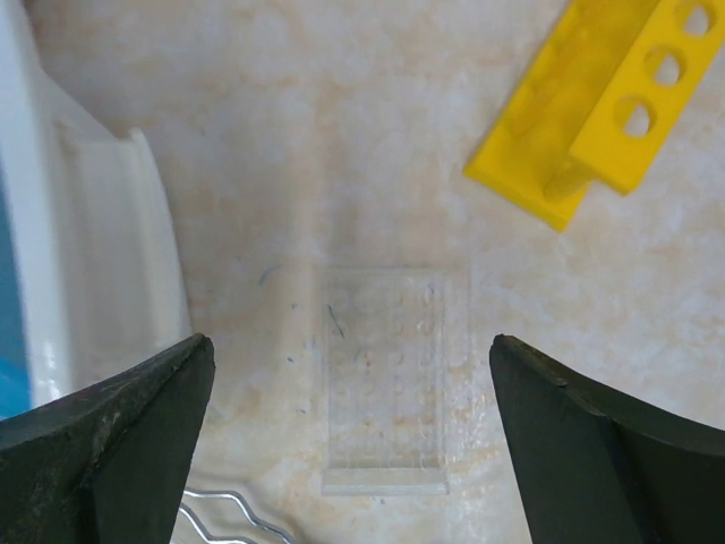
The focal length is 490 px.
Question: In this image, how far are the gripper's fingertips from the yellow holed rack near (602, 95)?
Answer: 19.1 centimetres in a straight line.

